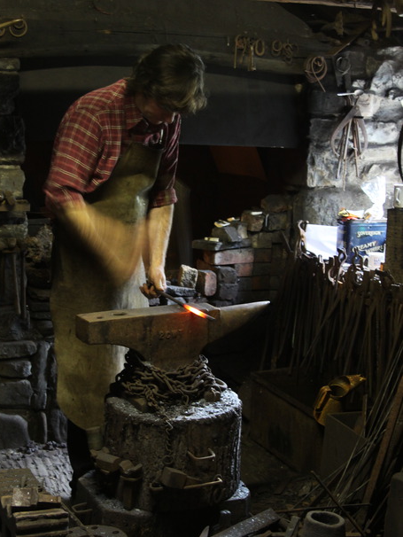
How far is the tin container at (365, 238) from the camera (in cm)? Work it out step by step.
Endpoints: (337, 241), (385, 241)
Physical size ~ 32.9 cm
Size in the image = 385 - 337 = 48 px
Focal length ~ 790 px
Distance = focal length * physical size / size in the image = 790 * 32.9 / 48 = 541.5 cm
